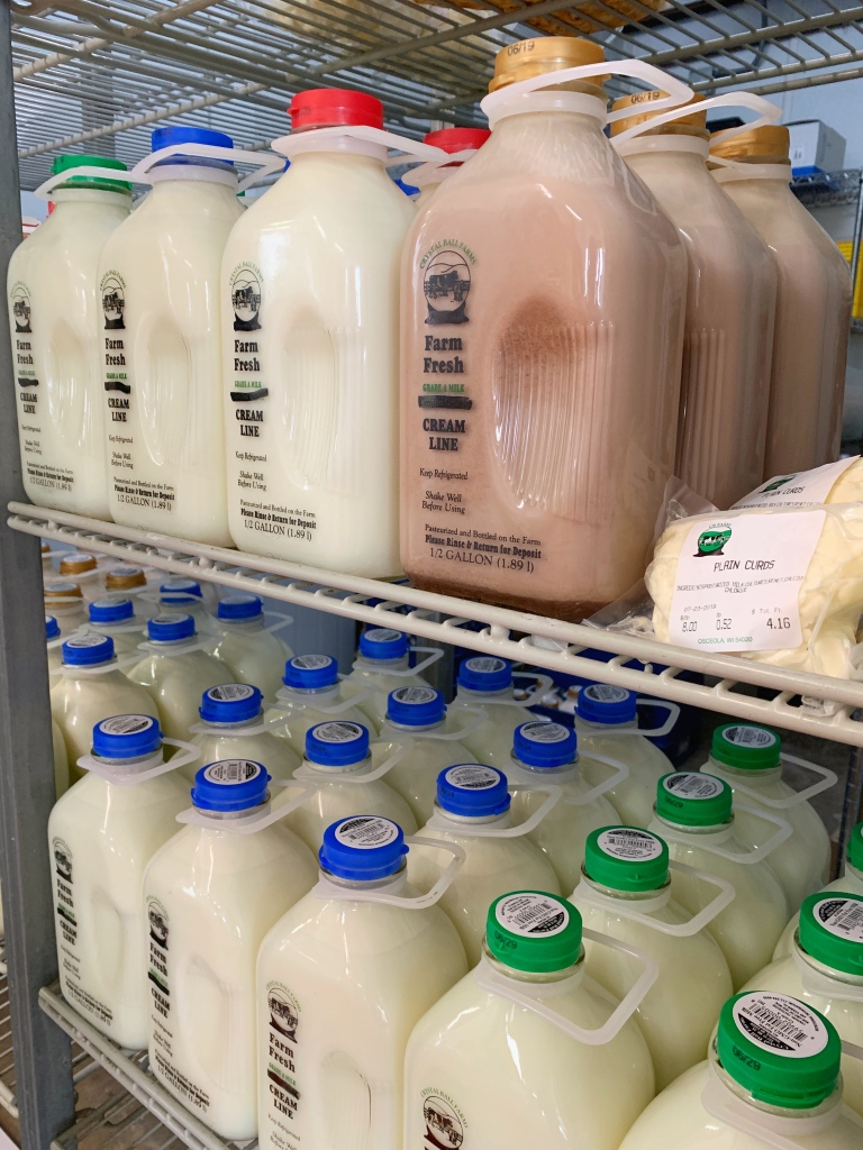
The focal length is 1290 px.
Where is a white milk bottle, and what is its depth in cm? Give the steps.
Location: (316, 344)
Opposite edges: (308, 562), (329, 89)
Span in the image = √((329 - 308)² + (562 - 89)²) = 473 px
Actual span ≈ 23.8 cm
Depth = focal length · actual span / span in the image = 1290 · 23.8 / 473 = 64.9 cm
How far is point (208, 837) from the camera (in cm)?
74.1
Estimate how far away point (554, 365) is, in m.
0.56
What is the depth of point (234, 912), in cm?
72.3
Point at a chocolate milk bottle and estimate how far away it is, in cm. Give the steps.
Location: (539, 354)
Opposite edges: (526, 608), (554, 37)
Span in the image = √((554 - 526)² + (608 - 37)²) = 572 px
Actual span ≈ 25.2 cm
Depth = focal length · actual span / span in the image = 1290 · 25.2 / 572 = 56.8 cm
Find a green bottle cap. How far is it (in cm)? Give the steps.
Location: (778, 1049)
Opposite edges: (723, 1006), (832, 1091)
Span in the image = √((832 - 723)² + (1091 - 1006)²) = 138 px
Actual span ≈ 5.6 cm
Depth = focal length · actual span / span in the image = 1290 · 5.6 / 138 = 52.3 cm
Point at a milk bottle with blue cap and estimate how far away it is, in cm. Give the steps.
Location: (171, 344)
Opposite edges: (160, 530), (178, 127)
Span in the image = √((178 - 160)² + (530 - 127)²) = 403 px
Actual span ≈ 22.9 cm
Depth = focal length · actual span / span in the image = 1290 · 22.9 / 403 = 73.3 cm
